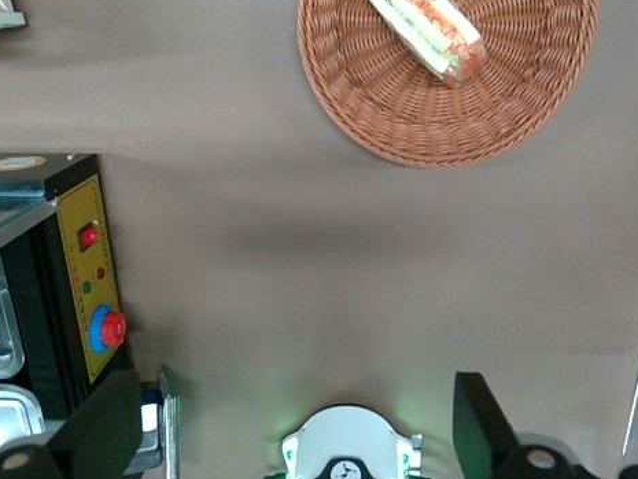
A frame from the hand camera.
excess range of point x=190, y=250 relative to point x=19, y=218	186 millimetres.
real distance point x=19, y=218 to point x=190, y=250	221 millimetres.
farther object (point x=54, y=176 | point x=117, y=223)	Point x=117, y=223.
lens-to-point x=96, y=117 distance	630 millimetres.
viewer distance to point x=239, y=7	569 millimetres.
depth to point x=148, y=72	604 millimetres.
